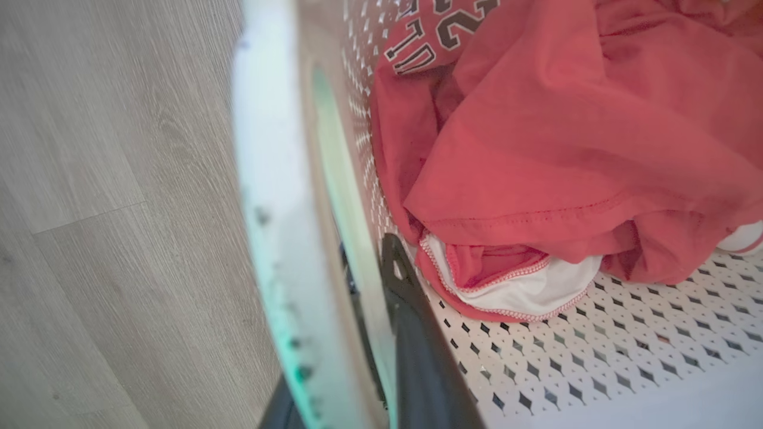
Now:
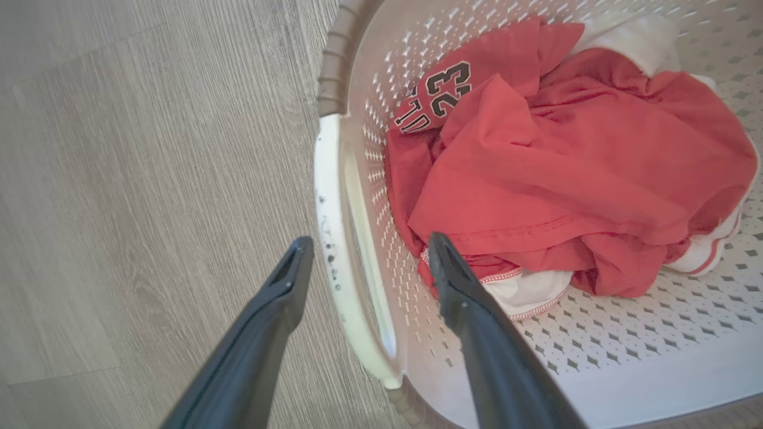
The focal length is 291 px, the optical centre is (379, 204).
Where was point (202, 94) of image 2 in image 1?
out of view
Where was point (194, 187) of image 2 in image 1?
[213, 31]
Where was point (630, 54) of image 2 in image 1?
out of view
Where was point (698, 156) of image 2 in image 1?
out of view
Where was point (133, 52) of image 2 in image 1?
out of view
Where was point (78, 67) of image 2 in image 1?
out of view
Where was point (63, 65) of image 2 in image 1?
out of view
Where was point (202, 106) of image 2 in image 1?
out of view
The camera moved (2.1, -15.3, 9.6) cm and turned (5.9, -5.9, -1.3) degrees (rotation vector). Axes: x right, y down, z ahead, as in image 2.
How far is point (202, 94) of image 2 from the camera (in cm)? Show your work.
In image 1: out of view, so can't triangulate
Estimated depth ≈ 26.0 cm
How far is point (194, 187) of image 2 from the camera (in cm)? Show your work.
In image 1: (213, 31)
Lens distortion: small
Corrected for the turn = (213, 31) rotated by (-5.9, 5.9, 1.3) degrees = (261, 73)
Disparity in y = 73 − 187 = -114 px
Pixels from centre = 73 − 204 = -131 px
Depth = (focal length × move down − pixels from centre × move ahead) ÷ disparity = (291 × (-15.3) − (-131) × 9.6) ÷ (-114) = (-4452.3 − (-1257.6)) ÷ (-114) = -3194.7 ÷ (-114) = 28.0 cm
